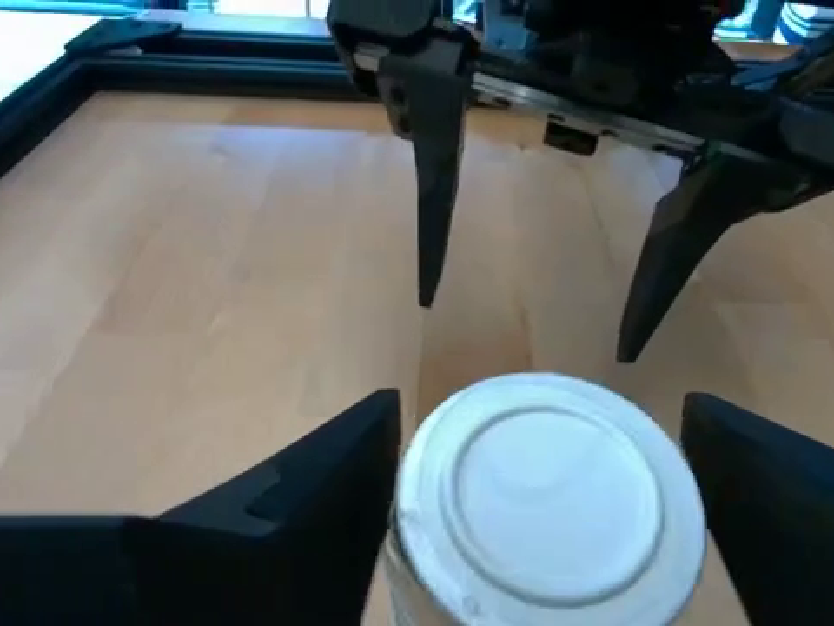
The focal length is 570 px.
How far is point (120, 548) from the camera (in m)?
0.036
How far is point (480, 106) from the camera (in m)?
0.407
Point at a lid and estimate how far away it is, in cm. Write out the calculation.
Pixel: (553, 529)
Endpoints: (397, 499), (699, 499)
Span in the image = 699 - 397 = 302 px
True span: about 4.7 cm
Depth = focal length * true span / span in the image = 570 * 4.7 / 302 = 8.9 cm
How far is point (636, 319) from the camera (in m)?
0.199
